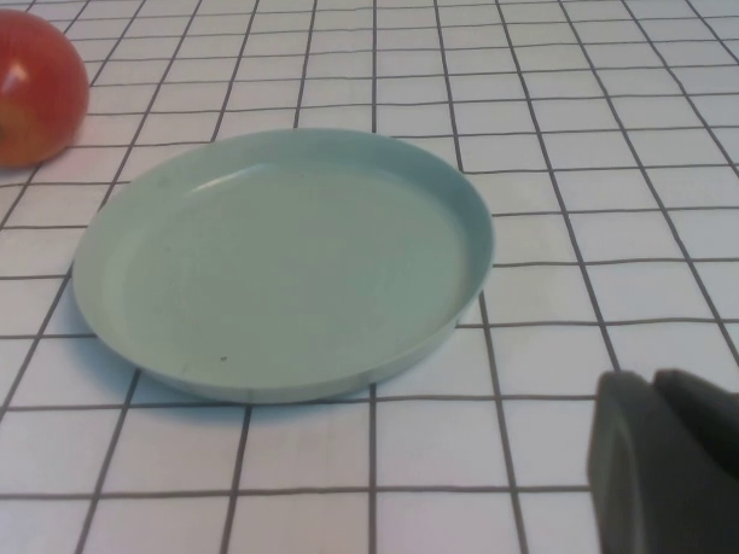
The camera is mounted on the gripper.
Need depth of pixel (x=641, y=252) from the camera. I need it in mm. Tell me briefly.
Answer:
The depth is 353 millimeters.
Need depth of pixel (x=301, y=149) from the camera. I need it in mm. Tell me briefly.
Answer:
The depth is 407 millimeters.
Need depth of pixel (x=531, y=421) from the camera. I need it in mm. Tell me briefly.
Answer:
The depth is 276 millimeters.
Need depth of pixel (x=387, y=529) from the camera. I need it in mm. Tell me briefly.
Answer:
The depth is 245 millimeters.
